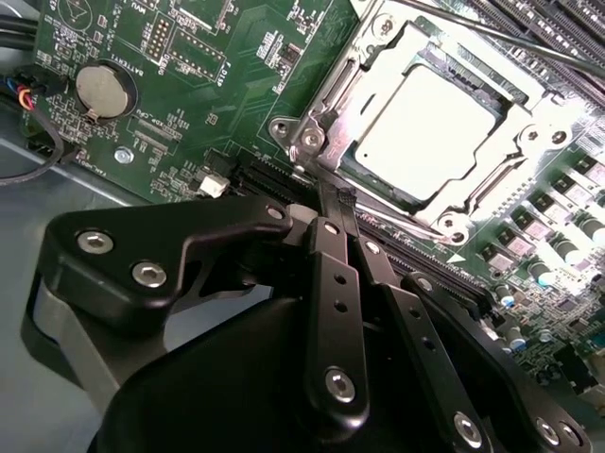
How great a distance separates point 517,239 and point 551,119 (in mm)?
52

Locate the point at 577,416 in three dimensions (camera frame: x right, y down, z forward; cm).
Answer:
(14.7, 10.3, 19.7)

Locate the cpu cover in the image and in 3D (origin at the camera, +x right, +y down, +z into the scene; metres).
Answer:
(484, 192), at (0.076, -0.014, 0.155)

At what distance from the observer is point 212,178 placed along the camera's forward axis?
145 mm

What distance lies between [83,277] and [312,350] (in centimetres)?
4.3

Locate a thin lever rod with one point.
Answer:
(510,38)

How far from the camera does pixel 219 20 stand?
13.3cm

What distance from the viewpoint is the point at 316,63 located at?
0.14 m

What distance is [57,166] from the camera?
15.9 centimetres

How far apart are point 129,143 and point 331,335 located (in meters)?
0.13

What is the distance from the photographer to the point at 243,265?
106 mm

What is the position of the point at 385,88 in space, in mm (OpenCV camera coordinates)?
(30, -49, 134)

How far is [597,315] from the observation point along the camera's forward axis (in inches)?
7.53

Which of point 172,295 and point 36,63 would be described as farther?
point 36,63

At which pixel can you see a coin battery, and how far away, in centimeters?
[99, 90], 14.2 centimeters

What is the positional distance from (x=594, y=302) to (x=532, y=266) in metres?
0.04

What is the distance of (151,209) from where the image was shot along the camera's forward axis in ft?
0.29

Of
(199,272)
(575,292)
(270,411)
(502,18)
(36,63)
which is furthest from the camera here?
(575,292)

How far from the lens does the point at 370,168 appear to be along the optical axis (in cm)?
14.9

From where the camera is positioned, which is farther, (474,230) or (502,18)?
(474,230)
